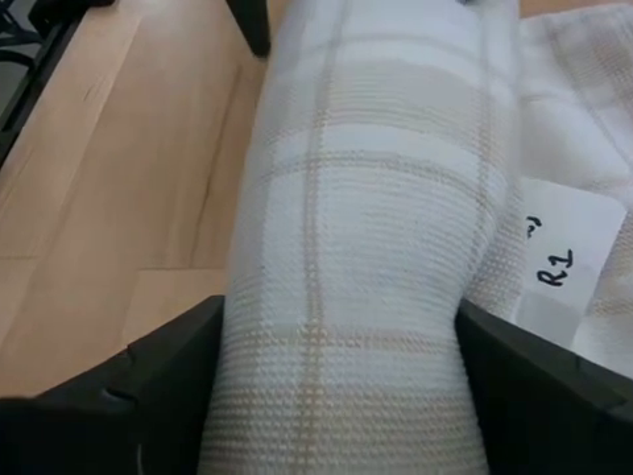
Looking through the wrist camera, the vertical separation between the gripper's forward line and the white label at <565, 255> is 0.2 inches up.
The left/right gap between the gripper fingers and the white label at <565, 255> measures 2.9 inches to the right.
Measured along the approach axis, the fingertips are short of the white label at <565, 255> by 1.0 inches.
